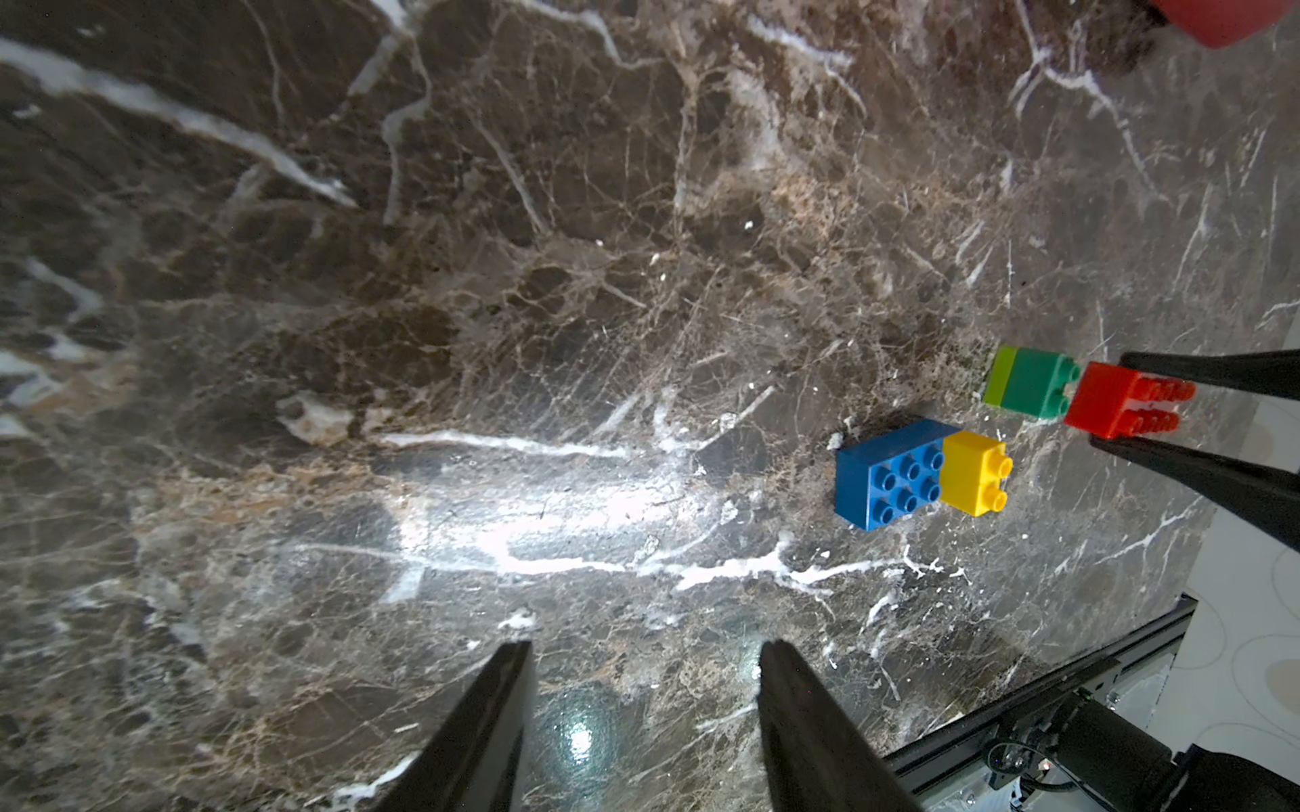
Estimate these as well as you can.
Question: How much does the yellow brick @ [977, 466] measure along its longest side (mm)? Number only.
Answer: 35

